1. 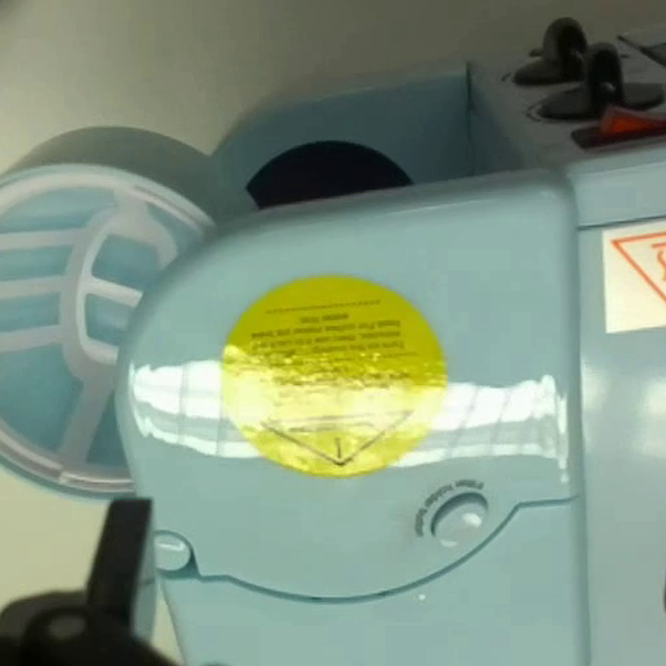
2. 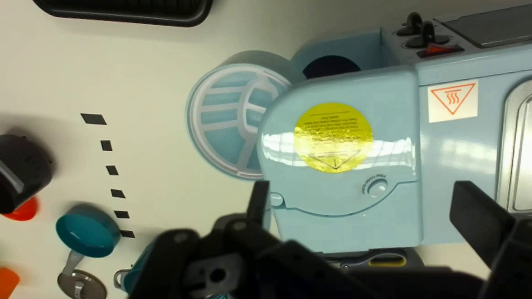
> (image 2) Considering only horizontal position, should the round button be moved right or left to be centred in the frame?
left
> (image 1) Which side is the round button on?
right
